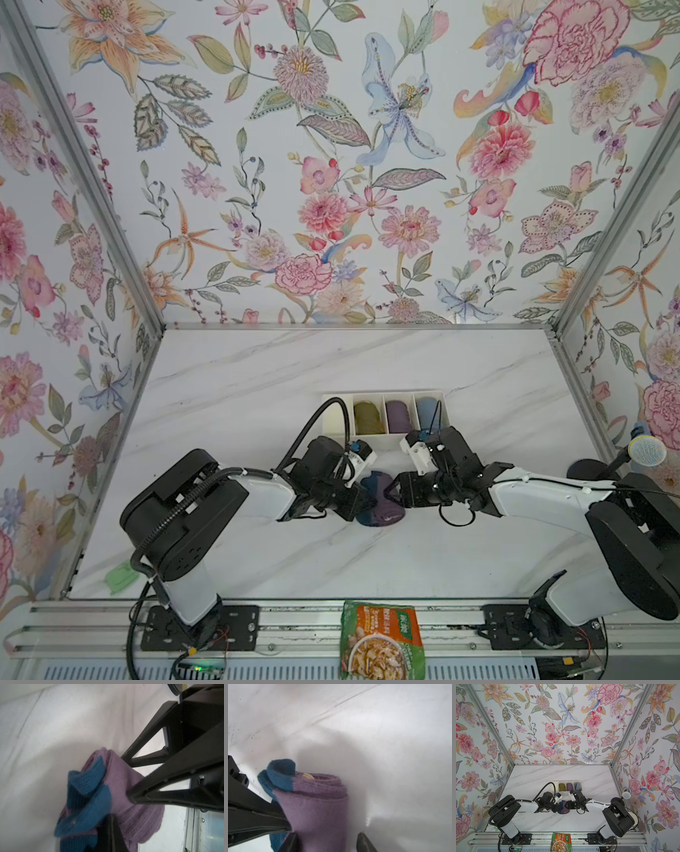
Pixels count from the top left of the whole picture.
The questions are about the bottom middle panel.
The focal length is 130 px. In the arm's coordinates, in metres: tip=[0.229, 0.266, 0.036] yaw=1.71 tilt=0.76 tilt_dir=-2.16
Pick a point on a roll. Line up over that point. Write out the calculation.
Roll: at (317, 812)
Where the gripper would land: (324, 840)
Gap right in the image ~ 0.002 m
Gap up in the image ~ 0.022 m
Image right, in the arm's axes = (cos(yaw), sin(yaw)) = (cos(1.71), sin(1.71)) = (-0.139, 0.990)
Image up, in the arm's axes = (-sin(yaw), cos(yaw)) = (-0.990, -0.139)
Move = gap right * image right + gap up * image up = 0.002 * (-0.139, 0.990) + 0.022 * (-0.990, -0.139) = (-0.022, -0.001) m
Target = tip + move = (0.229, 0.266) + (-0.022, -0.001) = (0.207, 0.265) m
Distance to move = sqrt((-0.022)**2 + (-0.001)**2) = 0.022 m
Lined up before moving (within 0.02 m)? 0.022 >= 0.02, so no
